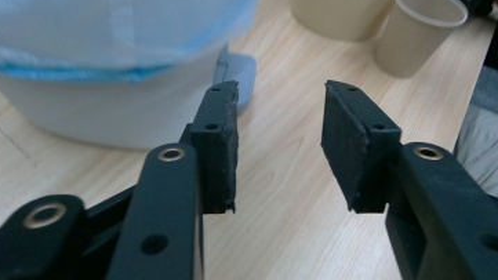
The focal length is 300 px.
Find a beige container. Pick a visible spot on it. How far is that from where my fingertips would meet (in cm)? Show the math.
Where the fingertips would meet: at (287, 120), depth ≈ 11.2 cm
Beige container: at (422, 39), depth ≈ 30.8 cm
Forward = object depth - fingertip depth = 30.8 - 11.2 = 19.6 cm
Right of the fingertips ≈ 15.8 cm
Down from the fingertips ≈ -8.0 cm
Total distance = √(forward² + right² + down²) = √(19.6² + 15.8² + (-8.0)²) = 26.4 cm
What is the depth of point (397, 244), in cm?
7.4
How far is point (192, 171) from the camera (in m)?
0.071
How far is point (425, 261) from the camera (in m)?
0.061
